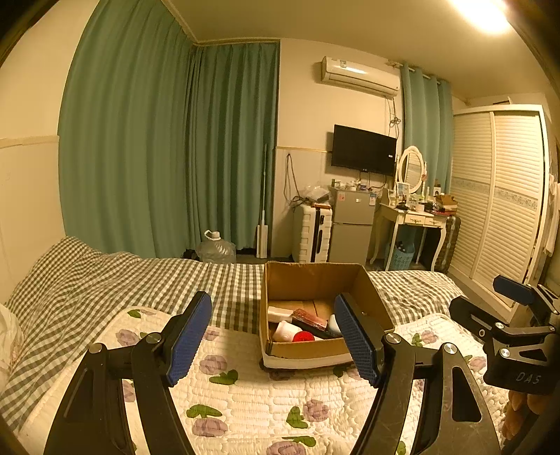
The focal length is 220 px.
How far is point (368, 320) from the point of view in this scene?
0.088m

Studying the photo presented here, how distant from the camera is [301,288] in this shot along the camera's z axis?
0.470 m

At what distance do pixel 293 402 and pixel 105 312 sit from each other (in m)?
0.397

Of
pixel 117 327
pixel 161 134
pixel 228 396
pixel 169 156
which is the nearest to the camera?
pixel 228 396

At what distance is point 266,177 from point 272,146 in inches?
13.08

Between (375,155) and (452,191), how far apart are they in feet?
4.008

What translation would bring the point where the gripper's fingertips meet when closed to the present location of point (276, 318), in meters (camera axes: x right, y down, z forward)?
(0.010, 0.119, 0.272)

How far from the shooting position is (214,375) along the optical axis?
0.983 feet

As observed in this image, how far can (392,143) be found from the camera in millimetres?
1882

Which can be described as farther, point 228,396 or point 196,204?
point 196,204

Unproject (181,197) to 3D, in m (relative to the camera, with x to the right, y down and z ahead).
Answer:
(-0.905, -0.427, 2.021)

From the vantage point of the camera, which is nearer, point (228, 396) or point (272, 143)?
point (228, 396)

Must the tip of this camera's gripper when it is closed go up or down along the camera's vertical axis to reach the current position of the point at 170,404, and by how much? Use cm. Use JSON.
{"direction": "down", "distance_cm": 1.6}

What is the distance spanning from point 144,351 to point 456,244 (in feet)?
9.259

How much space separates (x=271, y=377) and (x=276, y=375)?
10mm

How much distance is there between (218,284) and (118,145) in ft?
3.644

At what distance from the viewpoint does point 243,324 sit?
41.4cm

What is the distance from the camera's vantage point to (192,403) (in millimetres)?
242

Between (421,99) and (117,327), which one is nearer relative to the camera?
(117,327)

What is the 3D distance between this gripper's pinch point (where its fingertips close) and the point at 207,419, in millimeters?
261

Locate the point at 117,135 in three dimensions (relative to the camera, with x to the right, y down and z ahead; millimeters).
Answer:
(-904, -608, 917)

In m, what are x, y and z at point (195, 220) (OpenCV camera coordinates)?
(-0.820, -0.203, 2.228)

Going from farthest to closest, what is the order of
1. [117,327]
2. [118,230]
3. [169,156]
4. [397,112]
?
1. [397,112]
2. [169,156]
3. [118,230]
4. [117,327]

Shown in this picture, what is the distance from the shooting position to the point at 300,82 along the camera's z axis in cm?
178.9

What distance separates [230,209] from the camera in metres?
2.268

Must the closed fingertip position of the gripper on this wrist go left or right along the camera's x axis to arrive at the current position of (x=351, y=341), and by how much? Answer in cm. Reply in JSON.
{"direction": "right", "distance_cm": 3.8}

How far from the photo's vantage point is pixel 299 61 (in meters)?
1.701
